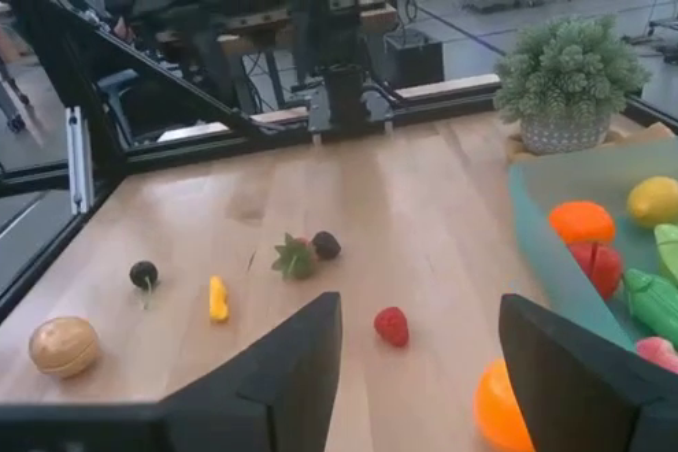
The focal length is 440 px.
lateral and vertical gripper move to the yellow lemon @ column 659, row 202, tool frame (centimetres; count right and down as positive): 21.4, 3.9
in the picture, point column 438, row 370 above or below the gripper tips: below
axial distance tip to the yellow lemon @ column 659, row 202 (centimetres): 25.1
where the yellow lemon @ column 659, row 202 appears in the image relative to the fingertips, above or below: above
